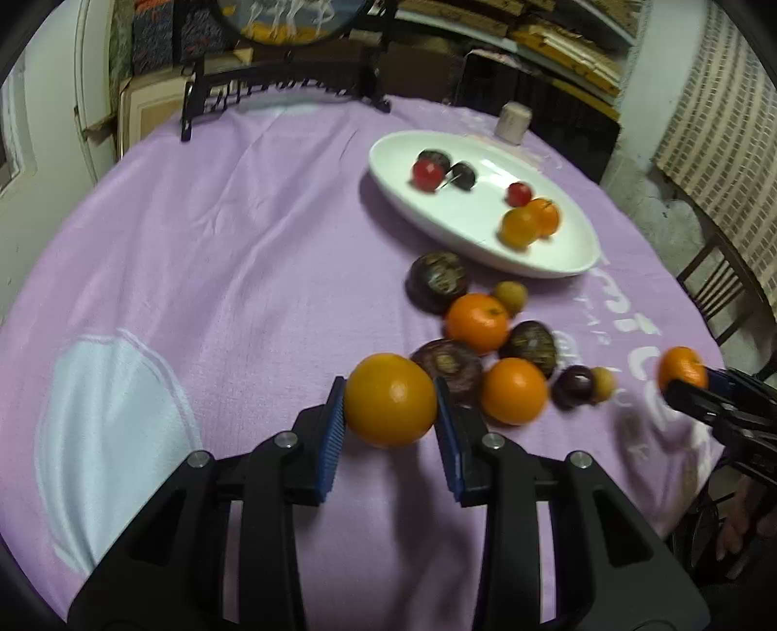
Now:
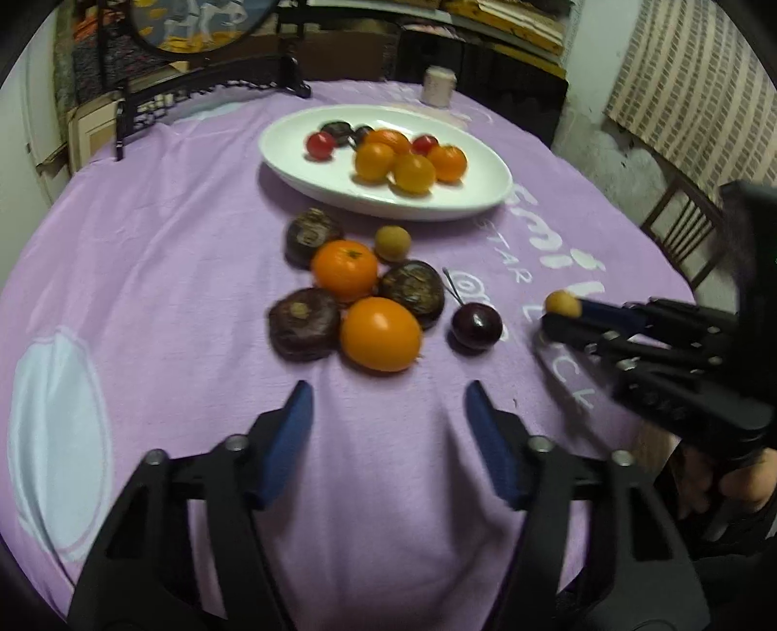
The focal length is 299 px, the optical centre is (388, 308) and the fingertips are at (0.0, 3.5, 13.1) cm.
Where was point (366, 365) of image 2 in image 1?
[499, 418]
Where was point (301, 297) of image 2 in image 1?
[445, 349]
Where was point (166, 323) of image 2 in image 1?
[279, 353]
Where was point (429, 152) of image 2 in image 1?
[526, 203]
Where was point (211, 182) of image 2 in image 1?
[311, 193]
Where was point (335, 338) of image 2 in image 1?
[478, 393]
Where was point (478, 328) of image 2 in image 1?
[580, 388]
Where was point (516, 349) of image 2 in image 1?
[599, 407]
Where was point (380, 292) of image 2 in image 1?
[509, 350]
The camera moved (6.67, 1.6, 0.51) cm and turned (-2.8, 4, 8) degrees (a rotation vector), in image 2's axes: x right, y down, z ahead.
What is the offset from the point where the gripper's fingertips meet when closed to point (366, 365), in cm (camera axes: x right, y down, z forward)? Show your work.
In image 1: (499, 418)
Lens distortion: too large to triangulate
Estimated depth ≈ 14.2 cm
Right of the camera = (x − centre x) × depth ÷ focal length = (366 − 388) × 14.2 ÷ 299 = -1.0 cm
Down from the camera = (y − centre y) × depth ÷ focal length = (365 − 308) × 14.2 ÷ 299 = 2.7 cm
From the fingertips = (right, down, depth) − fingertips = (-1.0, 2.7, 14.2) − (0.0, 3.5, 13.1) = (-1.0, -0.8, 1.1) cm
Is that point where the fingertips would close? maybe
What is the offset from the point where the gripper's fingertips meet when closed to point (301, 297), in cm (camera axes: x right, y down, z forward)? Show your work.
In image 1: (445, 349)
Lens distortion: small
With the camera's turn undone = (445, 349) rotated by (2.8, -4, -8) degrees = (427, 327)
Shift in x = 427 − 301 = 126 px
Pixels from centre = 427 − 388 = 39 px
Depth = (focal length × move right − pixels from centre × move ahead) ÷ shift = (299 × 6.67 − 39 × 0.51) ÷ 126 = (1994.33 − 19.89) ÷ 126 = 1974.44 ÷ 126 = 15.7 cm
Right of the camera ≈ -4.7 cm
Down from the camera ≈ -0.6 cm
From the fingertips = (right, down, depth) − fingertips = (-4.7, -0.6, 15.7) − (0.0, 3.5, 13.1) = (-4.7, -4.1, 2.6) cm
Is that point where the fingertips would close? no
